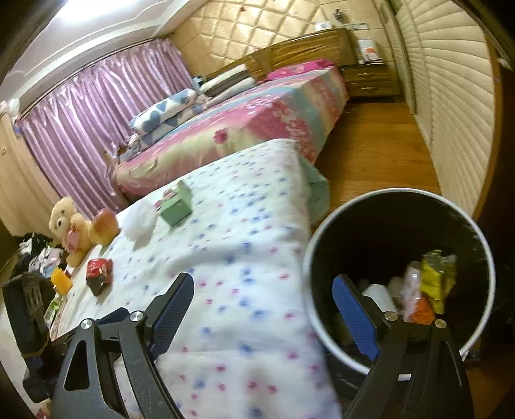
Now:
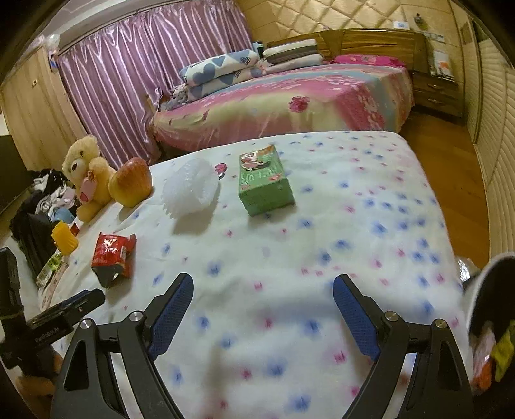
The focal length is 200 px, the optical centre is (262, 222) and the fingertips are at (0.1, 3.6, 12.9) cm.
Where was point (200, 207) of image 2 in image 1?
[145, 230]
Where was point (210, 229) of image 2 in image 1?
[151, 241]
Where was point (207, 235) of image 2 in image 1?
[149, 245]
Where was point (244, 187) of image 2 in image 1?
[161, 211]
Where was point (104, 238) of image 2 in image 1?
[91, 261]
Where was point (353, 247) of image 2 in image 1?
[217, 225]
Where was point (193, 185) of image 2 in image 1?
[139, 218]
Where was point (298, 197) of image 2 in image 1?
[195, 207]
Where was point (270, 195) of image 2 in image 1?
[177, 211]
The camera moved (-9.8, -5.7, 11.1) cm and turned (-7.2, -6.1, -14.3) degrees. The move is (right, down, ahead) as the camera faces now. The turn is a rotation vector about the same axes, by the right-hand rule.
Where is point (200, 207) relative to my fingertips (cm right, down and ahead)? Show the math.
Match in image 1: (145, 230)
Lens distortion: too large to triangulate
Depth by eye ≈ 21.4 cm
Right of the camera ≈ -6.9 cm
Down from the camera ≈ -1.6 cm
From the fingertips = (right, down, depth) - fingertips = (-6.9, -1.6, 21.4) - (0.1, 3.6, 12.9) = (-7.0, -5.2, 8.5) cm
Would the fingertips close on that exact spot? no
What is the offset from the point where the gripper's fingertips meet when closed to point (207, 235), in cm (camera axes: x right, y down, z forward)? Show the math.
Match in image 1: (149, 245)
Lens distortion: large, but it mostly cancels out here
Without the rotation = (149, 245) rotated by (7.2, 6.1, 14.3) degrees = (176, 195)
Shift in y = 195 - 235 = -40 px
Pixels from centre = 195 - 222 = -27 px
Depth = (focal length * move down - pixels from centre * move ahead) / shift = (200 * (-5.7) - (-27) * 11.1) / (-40) = (-1140 - (-299.7)) / (-40) = -840.3 / (-40) = 21.0 cm
Right of the camera ≈ -5.9 cm
Down from the camera ≈ 1.5 cm
From the fingertips = (right, down, depth) - fingertips = (-5.9, 1.5, 21.0) - (0.1, 3.6, 12.9) = (-6.0, -2.1, 8.1) cm
Would the fingertips close on that exact spot? no
